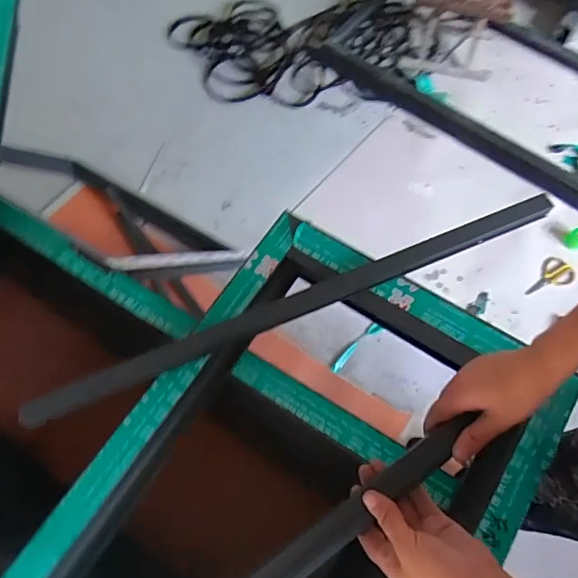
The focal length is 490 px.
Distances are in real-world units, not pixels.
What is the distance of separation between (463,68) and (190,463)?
165.4 cm

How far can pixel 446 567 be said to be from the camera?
1.317 ft

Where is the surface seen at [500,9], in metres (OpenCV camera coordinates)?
(0.704, -0.929, 1.637)

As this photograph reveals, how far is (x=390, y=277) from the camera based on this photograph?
709 millimetres

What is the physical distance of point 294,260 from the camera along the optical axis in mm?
737

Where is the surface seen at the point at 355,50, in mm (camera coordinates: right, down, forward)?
(251, -902, 1861)

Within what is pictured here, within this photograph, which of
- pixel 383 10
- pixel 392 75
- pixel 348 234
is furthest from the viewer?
pixel 383 10

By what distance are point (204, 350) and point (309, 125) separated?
4.407ft

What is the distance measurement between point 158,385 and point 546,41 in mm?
1867

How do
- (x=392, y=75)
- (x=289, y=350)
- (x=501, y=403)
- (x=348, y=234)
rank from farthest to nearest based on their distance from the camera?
(x=392, y=75)
(x=348, y=234)
(x=289, y=350)
(x=501, y=403)

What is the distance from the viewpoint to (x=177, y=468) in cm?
123.7

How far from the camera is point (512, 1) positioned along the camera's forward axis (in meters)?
1.644

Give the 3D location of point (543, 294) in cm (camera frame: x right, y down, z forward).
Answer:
(77.3, 1.8, 149.9)

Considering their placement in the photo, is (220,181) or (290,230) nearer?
(290,230)

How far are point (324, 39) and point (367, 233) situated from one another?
0.846 meters

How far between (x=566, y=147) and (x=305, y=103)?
36.43 inches

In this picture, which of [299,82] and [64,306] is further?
[299,82]

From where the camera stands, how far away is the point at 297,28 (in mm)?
2002

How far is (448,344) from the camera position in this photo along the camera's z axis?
69.0 cm

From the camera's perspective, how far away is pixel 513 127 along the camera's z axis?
1704 mm

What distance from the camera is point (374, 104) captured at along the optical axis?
183.3 cm

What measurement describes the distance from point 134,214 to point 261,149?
1.721ft

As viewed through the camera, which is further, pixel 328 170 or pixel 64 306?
pixel 328 170
